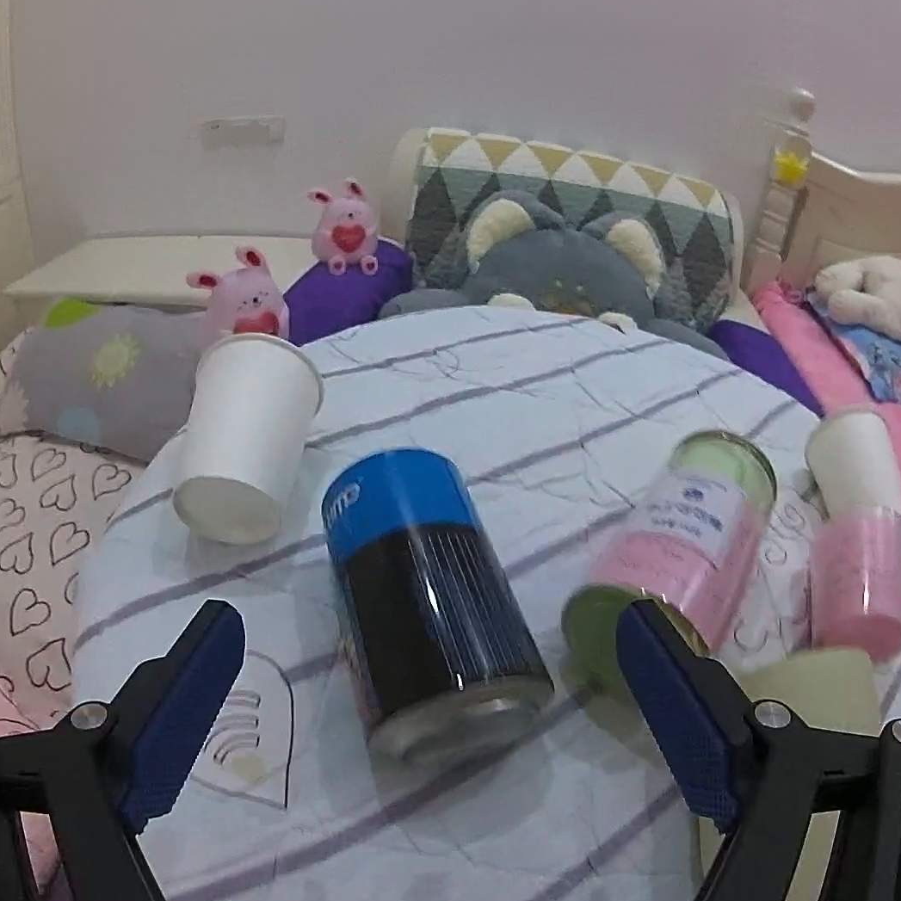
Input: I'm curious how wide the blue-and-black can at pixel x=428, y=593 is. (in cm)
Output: 6.0cm, roughly.
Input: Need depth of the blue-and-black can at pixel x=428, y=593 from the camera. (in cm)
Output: 16.6cm, roughly.
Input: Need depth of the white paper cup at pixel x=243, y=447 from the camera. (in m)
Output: Estimated at 0.226m.
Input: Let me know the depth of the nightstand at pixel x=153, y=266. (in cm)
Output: It's 116.2cm away.
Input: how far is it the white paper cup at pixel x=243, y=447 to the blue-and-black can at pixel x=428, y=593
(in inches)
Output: Somewhere around 4.4in.
